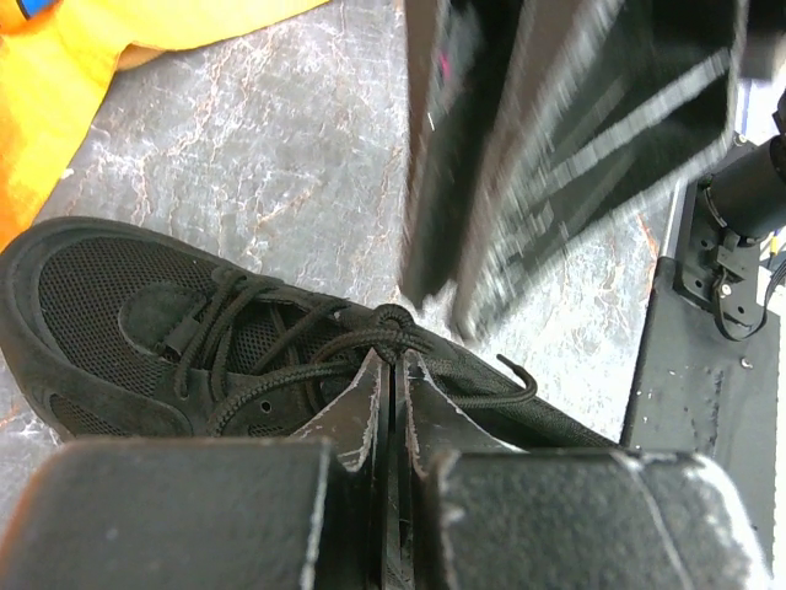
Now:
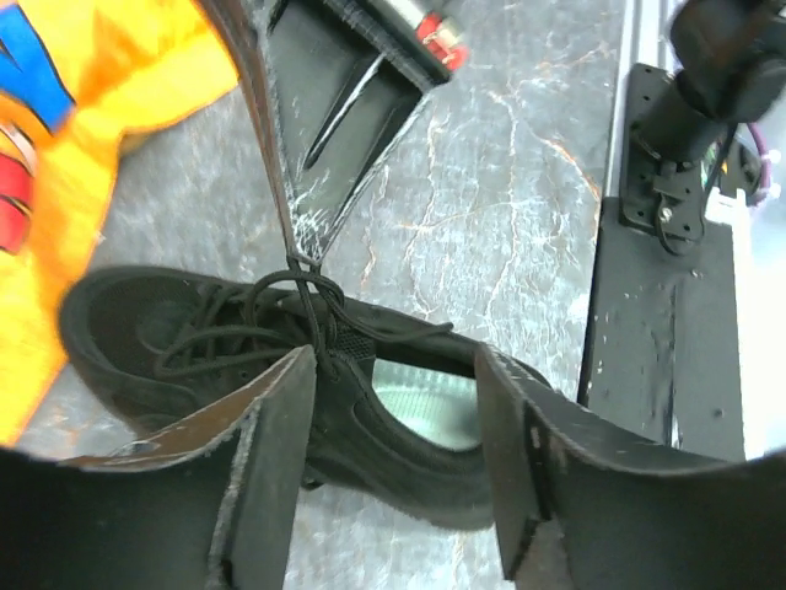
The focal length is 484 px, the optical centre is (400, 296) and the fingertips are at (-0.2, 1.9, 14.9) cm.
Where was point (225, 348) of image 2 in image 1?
[241, 362]
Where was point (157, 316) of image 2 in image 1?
[147, 298]
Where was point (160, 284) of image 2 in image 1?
[157, 255]
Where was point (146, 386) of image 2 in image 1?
[109, 393]
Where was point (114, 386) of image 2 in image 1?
[59, 384]
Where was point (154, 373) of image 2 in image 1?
[127, 377]
